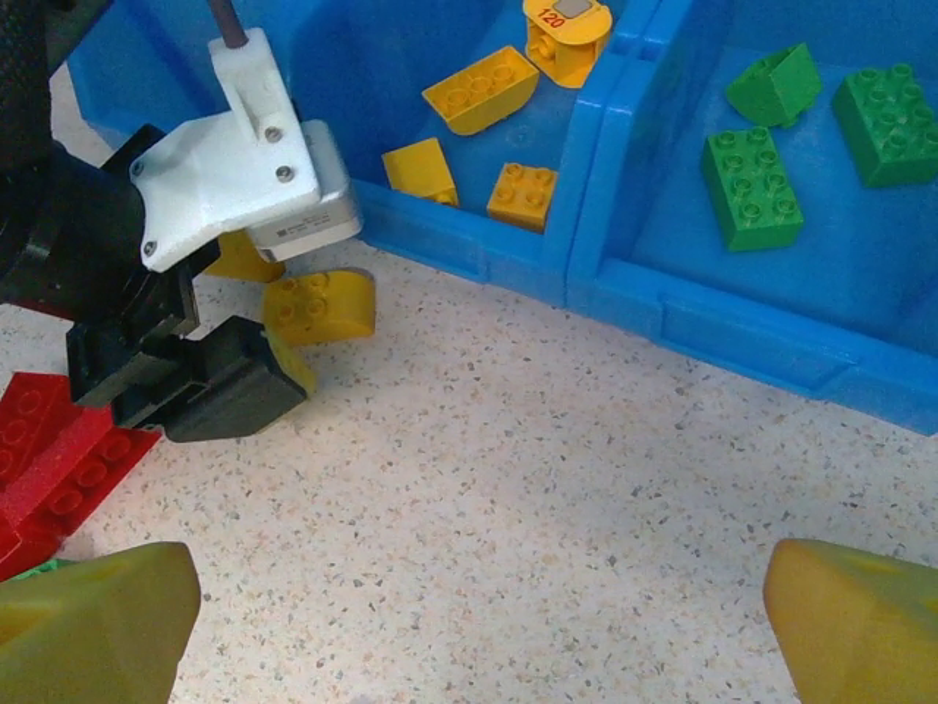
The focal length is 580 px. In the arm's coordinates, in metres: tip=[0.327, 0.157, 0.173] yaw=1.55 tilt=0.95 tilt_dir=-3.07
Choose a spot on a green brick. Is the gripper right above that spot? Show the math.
Green brick: pixel (754, 198)
Where the gripper would land: (529, 625)
Gap right in the picture: about 0.121 m
Gap up in the picture: about 0.188 m
Picture right, in the arm's axes = (cos(yaw), sin(yaw)) = (cos(1.55), sin(1.55)) = (0.021, 1.000)
Picture up, in the arm's axes = (-sin(yaw), cos(yaw)) = (-1.000, 0.021)
Move = gap right * picture right + gap up * picture up = 0.121 * (0.021, 1.000) + 0.188 * (-1.000, 0.021) = (-0.185, 0.125) m
Goal = tip + move = (0.327, 0.157) + (-0.185, 0.125) = (0.142, 0.282) m
Distance to move = sqrt((-0.185)^2 + 0.125^2) = 0.223 m
Lined up (within 0.02 m)? 0.223 >= 0.02, so no
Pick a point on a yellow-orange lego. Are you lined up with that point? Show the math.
Yellow-orange lego: pixel (522, 194)
Where the gripper would land: (529, 625)
Gap right in the picture: about 0.009 m
Gap up in the picture: about 0.201 m
Picture right, in the arm's axes = (cos(yaw), sin(yaw)) = (cos(1.55), sin(1.55)) = (0.021, 1.000)
Picture up, in the arm's axes = (-sin(yaw), cos(yaw)) = (-1.000, 0.021)
Move = gap right * picture right + gap up * picture up = 0.009 * (0.021, 1.000) + 0.201 * (-1.000, 0.021) = (-0.201, 0.013) m
Goal = tip + move = (0.327, 0.157) + (-0.201, 0.013) = (0.126, 0.170) m
Distance to move = sqrt((-0.201)^2 + 0.013^2) = 0.201 m
Lined up (within 0.02 m)? 0.201 >= 0.02, so no
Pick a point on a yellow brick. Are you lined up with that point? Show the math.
Yellow brick: pixel (493, 88)
Where the gripper would land: (529, 625)
Gap right in the picture: about -0.005 m
Gap up in the picture: about 0.287 m
Picture right, in the arm's axes = (cos(yaw), sin(yaw)) = (cos(1.55), sin(1.55)) = (0.021, 1.000)
Picture up, in the arm's axes = (-sin(yaw), cos(yaw)) = (-1.000, 0.021)
Move = gap right * picture right + gap up * picture up = -0.005 * (0.021, 1.000) + 0.287 * (-1.000, 0.021) = (-0.287, 0.001) m
Goal = tip + move = (0.327, 0.157) + (-0.287, 0.001) = (0.040, 0.158) m
Distance to move = sqrt((-0.287)^2 + 0.001^2) = 0.287 m
Lined up (within 0.02 m)? 0.287 >= 0.02, so no
